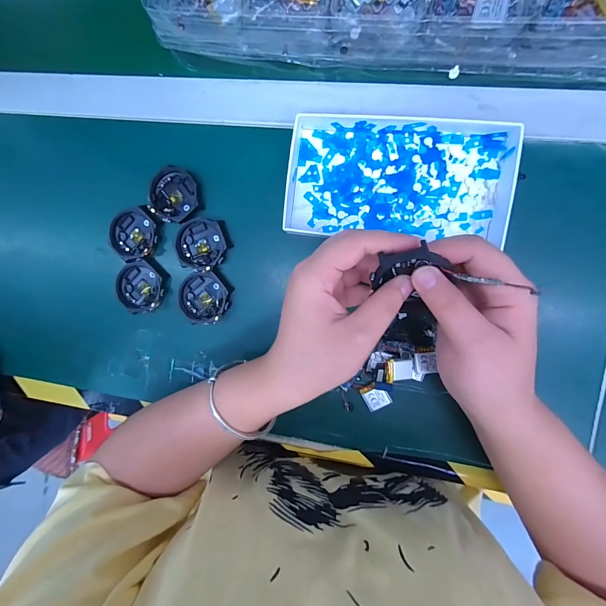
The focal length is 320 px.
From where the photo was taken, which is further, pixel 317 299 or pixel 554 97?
pixel 554 97

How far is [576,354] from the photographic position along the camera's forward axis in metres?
0.283

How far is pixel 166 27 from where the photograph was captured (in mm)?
245

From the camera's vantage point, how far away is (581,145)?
260mm

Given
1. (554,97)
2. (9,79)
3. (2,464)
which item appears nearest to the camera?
(554,97)

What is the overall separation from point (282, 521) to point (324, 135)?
0.306 metres

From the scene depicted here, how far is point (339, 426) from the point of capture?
30.3 cm

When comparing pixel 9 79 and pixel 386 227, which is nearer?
pixel 386 227

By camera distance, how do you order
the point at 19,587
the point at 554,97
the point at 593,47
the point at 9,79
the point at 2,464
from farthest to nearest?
the point at 2,464 → the point at 9,79 → the point at 554,97 → the point at 593,47 → the point at 19,587

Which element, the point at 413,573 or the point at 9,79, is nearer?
the point at 413,573

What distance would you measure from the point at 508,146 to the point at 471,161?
28 millimetres

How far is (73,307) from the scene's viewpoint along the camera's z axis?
340 millimetres

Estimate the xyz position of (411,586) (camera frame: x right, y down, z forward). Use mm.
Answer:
(63, 166, 200)

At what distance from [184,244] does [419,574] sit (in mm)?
304

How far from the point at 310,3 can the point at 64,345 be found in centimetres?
40.9

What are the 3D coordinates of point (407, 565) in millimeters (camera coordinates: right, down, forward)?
(64, 163, 211)

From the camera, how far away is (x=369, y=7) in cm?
23.5

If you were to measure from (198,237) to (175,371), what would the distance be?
0.453 feet

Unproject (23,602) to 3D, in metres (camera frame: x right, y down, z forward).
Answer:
(-0.156, 0.165, 0.175)

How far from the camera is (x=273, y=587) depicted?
18.7 centimetres

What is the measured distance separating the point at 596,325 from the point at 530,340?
14.1 centimetres

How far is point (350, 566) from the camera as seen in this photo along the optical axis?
208mm

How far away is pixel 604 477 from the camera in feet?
0.763
